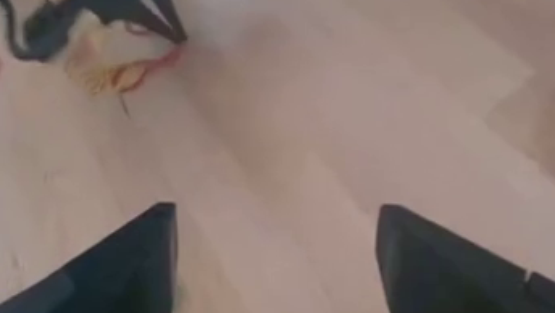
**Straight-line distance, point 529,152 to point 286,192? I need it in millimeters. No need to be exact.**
147 mm

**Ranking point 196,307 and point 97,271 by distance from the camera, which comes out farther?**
point 196,307

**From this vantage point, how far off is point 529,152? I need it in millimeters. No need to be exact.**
315 mm

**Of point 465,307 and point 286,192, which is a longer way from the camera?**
point 286,192

